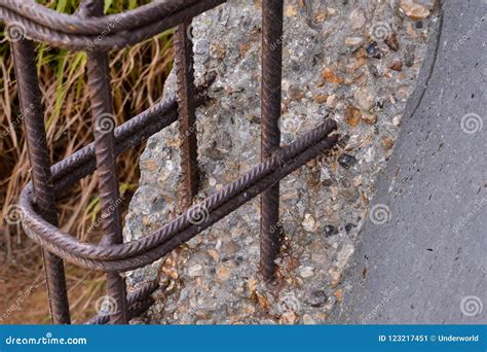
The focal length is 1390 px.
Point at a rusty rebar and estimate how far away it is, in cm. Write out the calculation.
Location: (172, 229)
Edge pixels: (58, 253), (335, 127)
Apparent size = sqrt((335 - 58)^2 + (253 - 127)^2) = 304 px
True size: about 26.6 cm
Depth = focal length * true size / apparent size = 1390 * 26.6 / 304 = 121.6 cm
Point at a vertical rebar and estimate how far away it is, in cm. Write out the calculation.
Location: (41, 171)
Edge pixels: (21, 39), (62, 323)
Apparent size = sqrt((62 - 21)^2 + (323 - 39)^2) = 287 px
True size: about 25.4 cm
Depth = focal length * true size / apparent size = 1390 * 25.4 / 287 = 123.0 cm
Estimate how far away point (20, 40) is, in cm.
118.4
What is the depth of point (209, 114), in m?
1.41
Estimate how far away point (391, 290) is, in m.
1.33
